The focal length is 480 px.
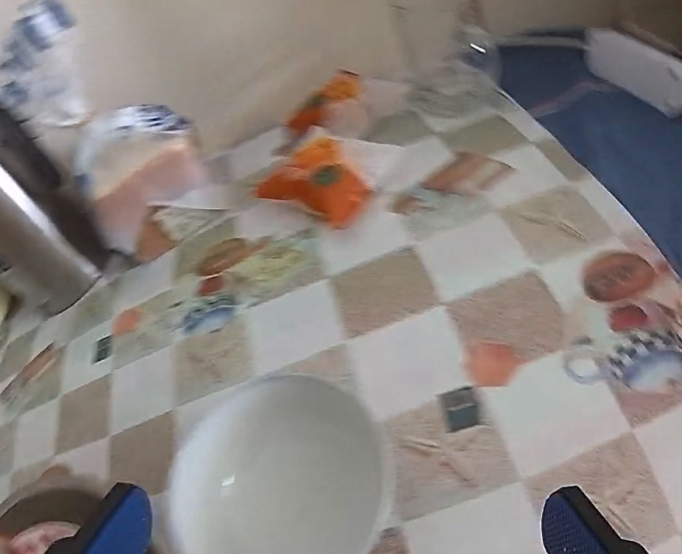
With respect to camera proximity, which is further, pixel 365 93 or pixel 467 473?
pixel 365 93

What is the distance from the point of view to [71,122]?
355mm

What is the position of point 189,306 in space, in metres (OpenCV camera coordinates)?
(-0.125, 0.022, 0.380)

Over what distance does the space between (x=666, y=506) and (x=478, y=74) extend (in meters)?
0.402

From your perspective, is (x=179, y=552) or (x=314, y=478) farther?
(x=314, y=478)

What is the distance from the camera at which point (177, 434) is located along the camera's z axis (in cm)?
30.0

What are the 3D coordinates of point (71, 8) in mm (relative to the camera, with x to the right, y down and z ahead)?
(-278, -295, 387)

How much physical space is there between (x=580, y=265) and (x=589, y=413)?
10.3 centimetres

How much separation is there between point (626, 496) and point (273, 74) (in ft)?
1.671

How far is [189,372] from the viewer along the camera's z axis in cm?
33.3

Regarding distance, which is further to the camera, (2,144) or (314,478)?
(2,144)

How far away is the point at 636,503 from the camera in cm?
18.1

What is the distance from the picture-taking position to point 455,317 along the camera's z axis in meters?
0.289

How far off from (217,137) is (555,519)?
0.532m

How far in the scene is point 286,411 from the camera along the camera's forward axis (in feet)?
0.779

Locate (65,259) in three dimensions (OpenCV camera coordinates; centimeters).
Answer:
(-28.6, -2.7, 43.9)

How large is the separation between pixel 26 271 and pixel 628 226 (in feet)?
1.758

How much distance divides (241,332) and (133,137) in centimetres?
20.5

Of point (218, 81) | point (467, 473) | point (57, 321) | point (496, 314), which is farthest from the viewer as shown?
point (218, 81)

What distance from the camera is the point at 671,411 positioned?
202mm

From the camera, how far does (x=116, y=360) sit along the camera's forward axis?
37.1 cm

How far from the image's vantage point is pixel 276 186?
1.307ft

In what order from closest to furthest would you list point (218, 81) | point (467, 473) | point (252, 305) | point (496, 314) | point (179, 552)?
point (179, 552) < point (467, 473) < point (496, 314) < point (252, 305) < point (218, 81)
